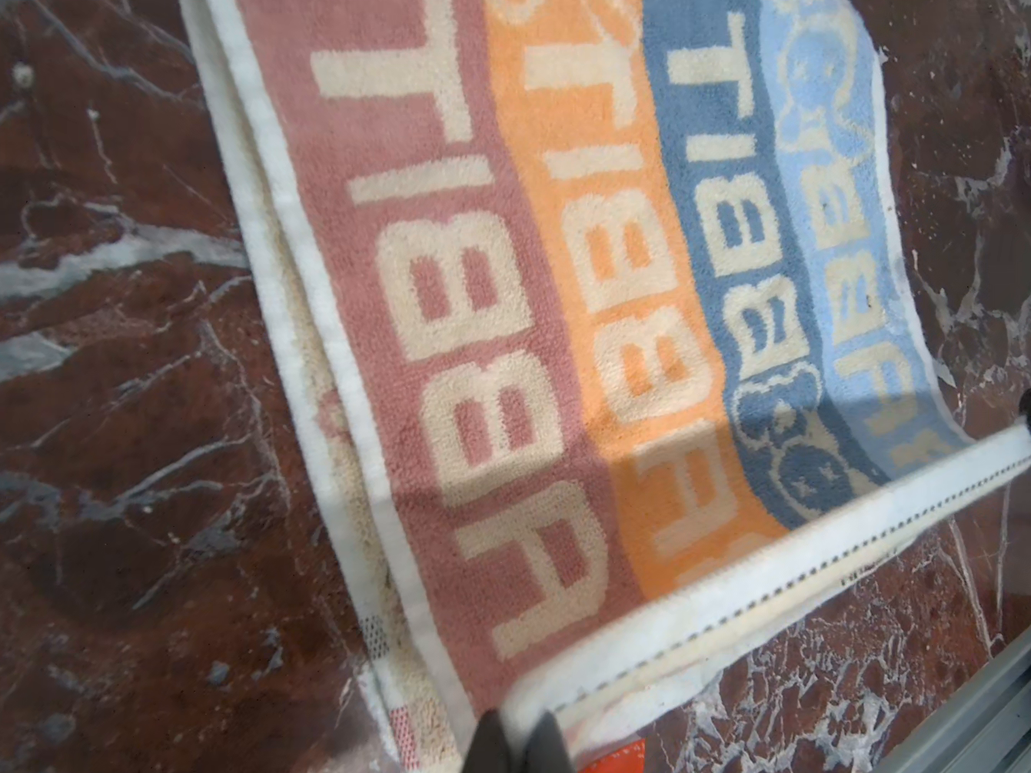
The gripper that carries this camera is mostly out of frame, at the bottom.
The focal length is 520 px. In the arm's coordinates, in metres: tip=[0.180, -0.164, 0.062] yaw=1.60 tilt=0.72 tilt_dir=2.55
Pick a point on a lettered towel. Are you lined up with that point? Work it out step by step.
Lettered towel: pixel (565, 204)
Where the gripper would land if lowered straight down: (430, 671)
Error right in the image ≈ 0.041 m
Error up in the image ≈ 0.129 m
Image right, in the arm's axes = (cos(yaw), sin(yaw)) = (cos(1.60), sin(1.60)) = (-0.029, 1.000)
Image up, in the arm's axes = (-sin(yaw), cos(yaw)) = (-1.000, -0.029)
Move = error right × image right + error up × image up = 0.041 × (-0.029, 1.000) + 0.129 × (-1.000, -0.029) = (-0.130, 0.037) m
Goal = tip + move = (0.180, -0.164) + (-0.130, 0.037) = (0.050, -0.127) m
Distance to move = √((-0.130)² + 0.037²) = 0.135 m
Lined up (within 0.02 m)? 0.135 ≥ 0.02, so no
